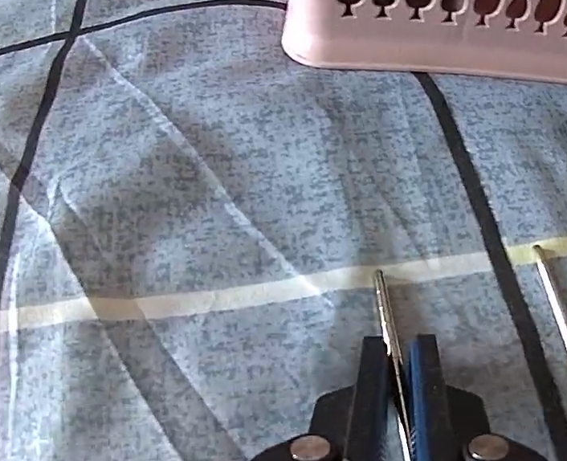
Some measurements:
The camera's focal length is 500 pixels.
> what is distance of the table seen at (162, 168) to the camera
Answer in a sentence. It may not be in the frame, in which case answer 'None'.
From the lens, the table seen at (162, 168) is about 0.164 m away.
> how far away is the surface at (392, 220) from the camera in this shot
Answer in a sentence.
The camera's distance to the surface at (392, 220) comes out to 0.149 m.
